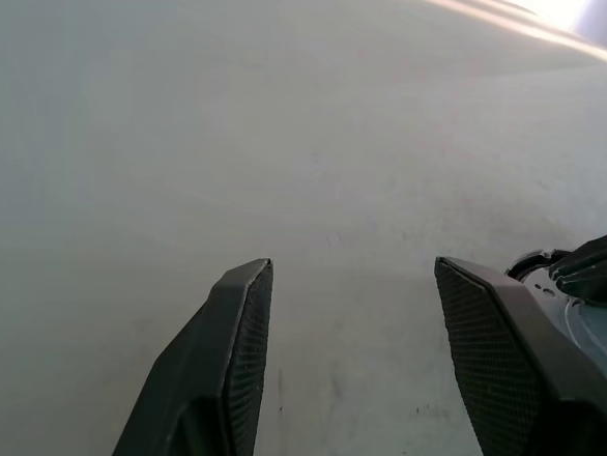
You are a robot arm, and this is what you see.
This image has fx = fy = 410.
How far does the camera sit from pixel (570, 194)? A rough figure will do. Reply in plain English. -> The depth at pixel (570, 194) is 10 inches.
I wonder if pixel (606, 254) is further away from the camera than pixel (488, 272). Reply YES or NO. -> YES
Report the point-to-point distance between pixel (456, 280) and pixel (388, 180). A rough figure will do. Reply in plain English. -> The straight-line distance between pixel (456, 280) and pixel (388, 180) is 6 inches.
Is pixel (333, 378) more distant from the camera than 4.2 inches? Reply YES or NO. -> YES
